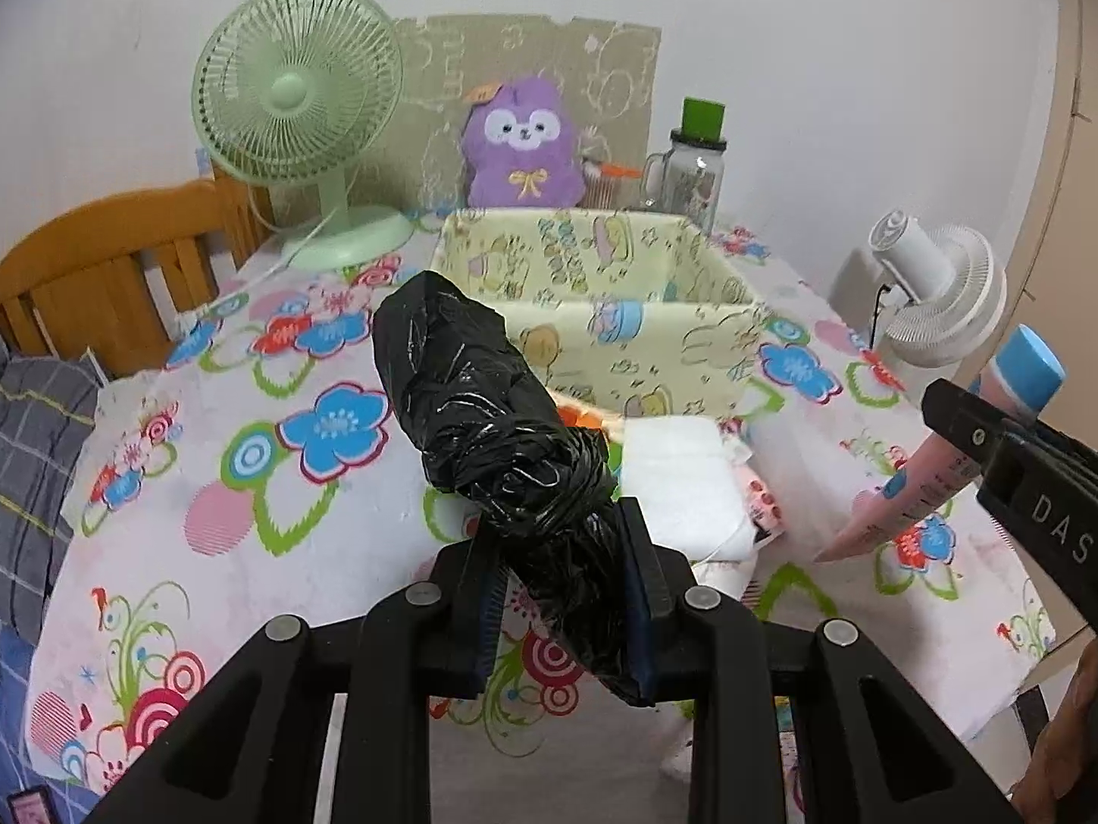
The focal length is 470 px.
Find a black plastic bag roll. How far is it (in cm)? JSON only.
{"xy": [495, 443], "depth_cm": 9.6}
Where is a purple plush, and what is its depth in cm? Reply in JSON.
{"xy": [520, 139], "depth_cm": 49.3}
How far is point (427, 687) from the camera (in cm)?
6.3
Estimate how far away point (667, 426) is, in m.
0.26
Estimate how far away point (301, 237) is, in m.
0.49
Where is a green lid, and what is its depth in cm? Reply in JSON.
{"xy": [702, 114], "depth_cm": 47.0}
